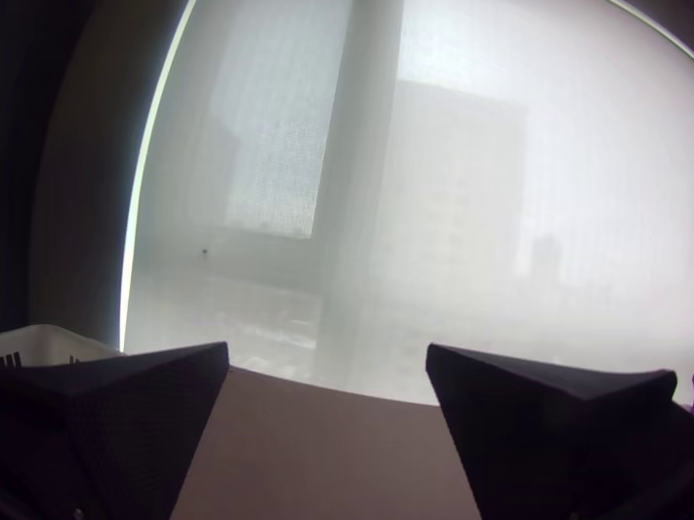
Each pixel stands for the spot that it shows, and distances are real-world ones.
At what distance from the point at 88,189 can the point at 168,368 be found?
98.7 cm

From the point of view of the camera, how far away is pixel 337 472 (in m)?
0.331

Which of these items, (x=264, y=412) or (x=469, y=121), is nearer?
(x=264, y=412)

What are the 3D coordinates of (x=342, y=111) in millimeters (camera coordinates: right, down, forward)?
(-7, -323, 684)

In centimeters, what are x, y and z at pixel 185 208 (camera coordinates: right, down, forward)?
(-37.3, -12.3, 71.6)

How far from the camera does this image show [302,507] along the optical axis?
262 mm

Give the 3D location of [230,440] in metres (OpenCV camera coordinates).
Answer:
(-0.139, 0.221, 0.351)

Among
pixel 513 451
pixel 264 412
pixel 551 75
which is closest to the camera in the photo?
pixel 513 451

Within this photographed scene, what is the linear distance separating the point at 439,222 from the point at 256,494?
0.579m

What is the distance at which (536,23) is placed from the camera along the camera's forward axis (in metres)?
0.638

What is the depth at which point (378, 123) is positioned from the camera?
2.224 ft

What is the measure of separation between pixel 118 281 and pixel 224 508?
0.752 metres

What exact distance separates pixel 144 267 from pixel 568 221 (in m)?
1.015

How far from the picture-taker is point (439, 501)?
0.288 meters

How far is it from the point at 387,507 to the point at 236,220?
618 mm

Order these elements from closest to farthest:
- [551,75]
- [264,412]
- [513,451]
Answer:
1. [513,451]
2. [264,412]
3. [551,75]

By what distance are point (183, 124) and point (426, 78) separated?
0.591 m

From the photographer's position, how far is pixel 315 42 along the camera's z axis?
0.687 m

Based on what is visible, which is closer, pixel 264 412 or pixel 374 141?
pixel 264 412

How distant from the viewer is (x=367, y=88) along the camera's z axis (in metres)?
0.679

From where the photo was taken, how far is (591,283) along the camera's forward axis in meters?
0.642

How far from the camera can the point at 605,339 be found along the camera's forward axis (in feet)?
2.092
